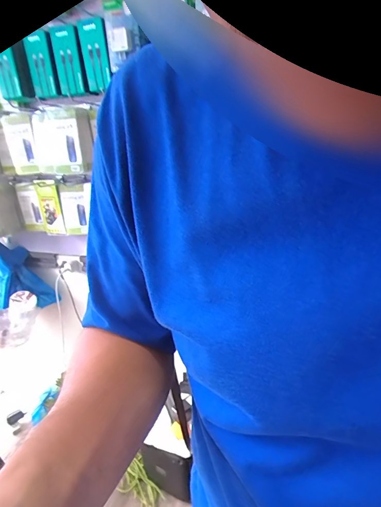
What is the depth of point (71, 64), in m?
0.874
